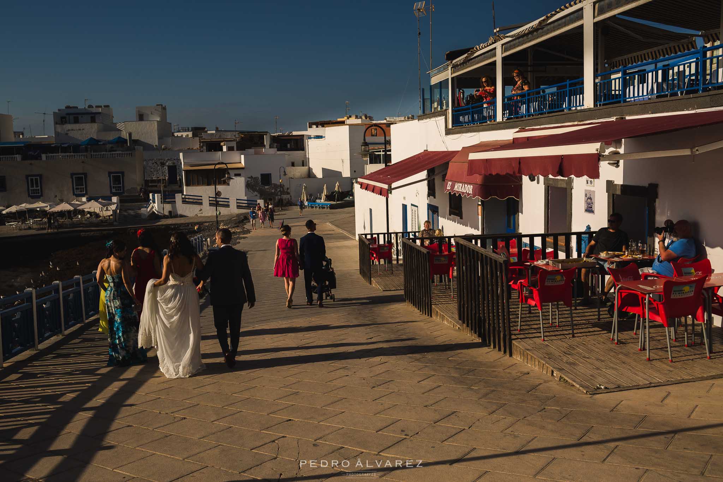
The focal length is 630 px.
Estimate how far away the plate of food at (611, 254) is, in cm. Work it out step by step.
Edges: (599, 254), (624, 254)
Physical size ≈ 34.1 cm
Size in the image = 624 − 599 = 25 px
Distance from the camera = focal length × physical size / size in the image = 630 × 34.1 / 25 = 859.3 cm
